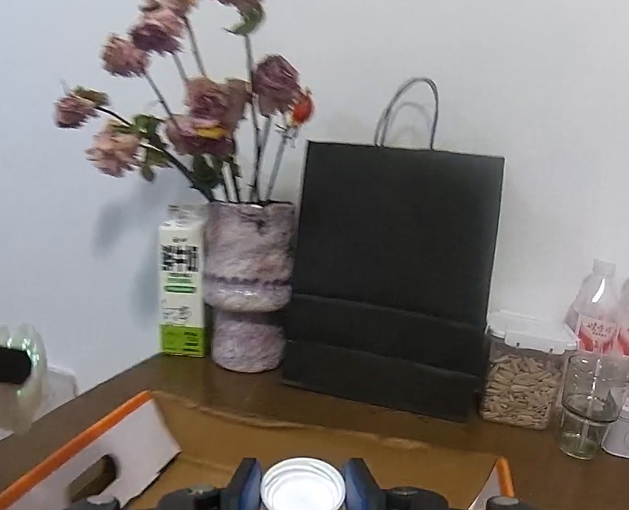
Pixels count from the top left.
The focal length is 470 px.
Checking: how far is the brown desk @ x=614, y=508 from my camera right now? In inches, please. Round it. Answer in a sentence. The brown desk @ x=614, y=508 has a depth from the camera of 14in.
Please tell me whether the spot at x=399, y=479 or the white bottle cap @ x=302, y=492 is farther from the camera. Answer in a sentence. Between the spot at x=399, y=479 and the white bottle cap @ x=302, y=492, the more distant from the lens is the spot at x=399, y=479.
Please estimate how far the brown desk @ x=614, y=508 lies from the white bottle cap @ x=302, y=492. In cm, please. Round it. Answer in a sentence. The Euclidean distance from the brown desk @ x=614, y=508 to the white bottle cap @ x=302, y=492 measures 44cm.
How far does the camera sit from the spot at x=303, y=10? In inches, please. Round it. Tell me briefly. From the lens, the spot at x=303, y=10 is about 26in away.
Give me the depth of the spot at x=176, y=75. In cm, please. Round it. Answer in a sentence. The camera sees the spot at x=176, y=75 at a depth of 77cm.
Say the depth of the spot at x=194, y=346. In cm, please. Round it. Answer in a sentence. Relative to the camera, the spot at x=194, y=346 sits at a depth of 70cm.
